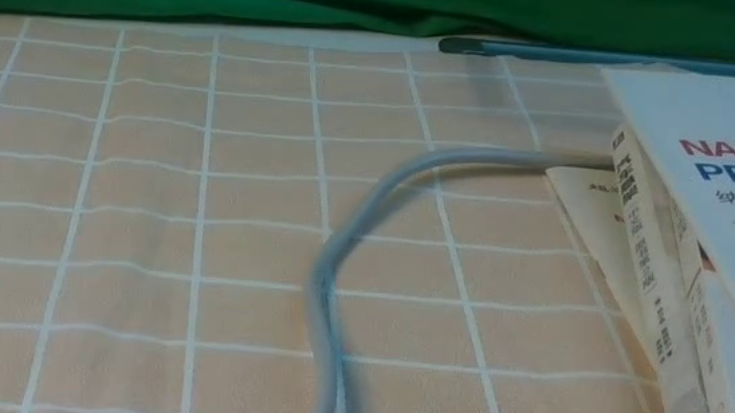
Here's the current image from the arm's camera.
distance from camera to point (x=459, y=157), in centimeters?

50.2 cm

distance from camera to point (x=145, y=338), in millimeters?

373 mm

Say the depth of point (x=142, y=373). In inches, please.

14.1 in

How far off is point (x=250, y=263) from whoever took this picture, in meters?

0.419 m

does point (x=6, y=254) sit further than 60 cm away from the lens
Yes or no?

No

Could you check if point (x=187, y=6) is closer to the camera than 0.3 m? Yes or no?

No

